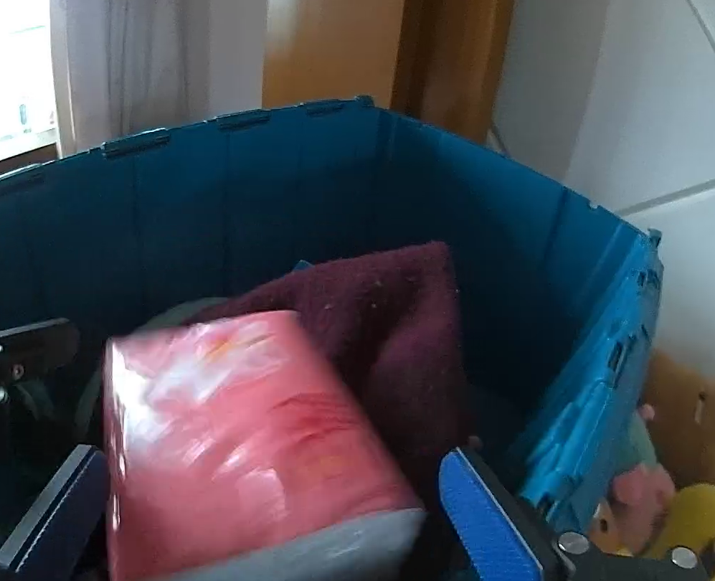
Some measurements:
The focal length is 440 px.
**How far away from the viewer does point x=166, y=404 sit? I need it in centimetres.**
13.1

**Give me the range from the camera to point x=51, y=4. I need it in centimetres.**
72.7

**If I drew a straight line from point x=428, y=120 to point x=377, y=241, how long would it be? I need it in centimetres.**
21.5

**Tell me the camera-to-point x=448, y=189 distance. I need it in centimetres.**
53.3

